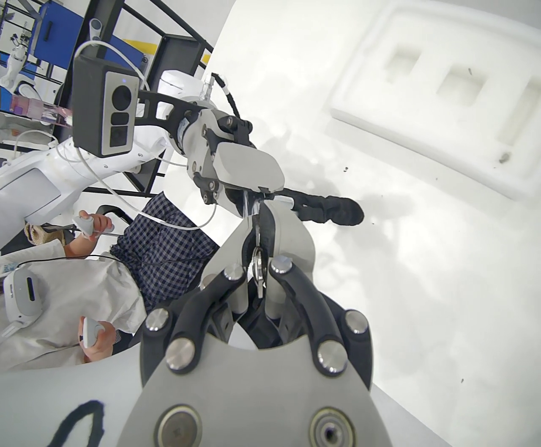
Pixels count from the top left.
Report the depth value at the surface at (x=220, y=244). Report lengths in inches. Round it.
20 in.
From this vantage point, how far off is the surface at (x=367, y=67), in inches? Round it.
12 in.
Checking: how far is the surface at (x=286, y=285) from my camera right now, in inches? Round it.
3 in.
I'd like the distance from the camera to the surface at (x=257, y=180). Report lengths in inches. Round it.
6 in.
